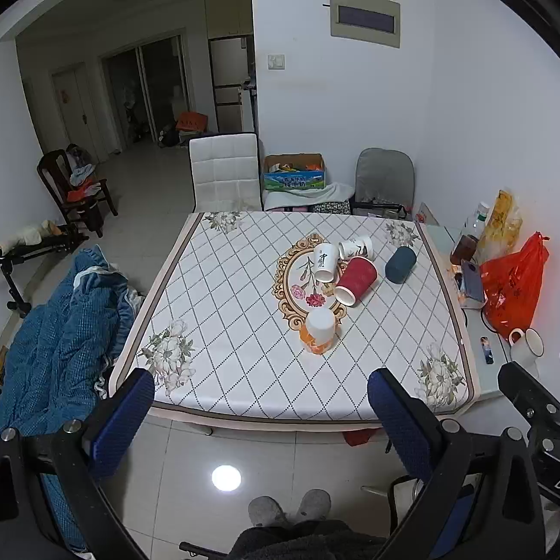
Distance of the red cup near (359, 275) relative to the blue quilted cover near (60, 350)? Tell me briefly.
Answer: Roughly 119.4 centimeters.
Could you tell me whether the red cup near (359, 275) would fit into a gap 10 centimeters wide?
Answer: Yes.
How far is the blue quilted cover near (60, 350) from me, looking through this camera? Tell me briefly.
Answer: Somewhere near 89.4 centimeters.
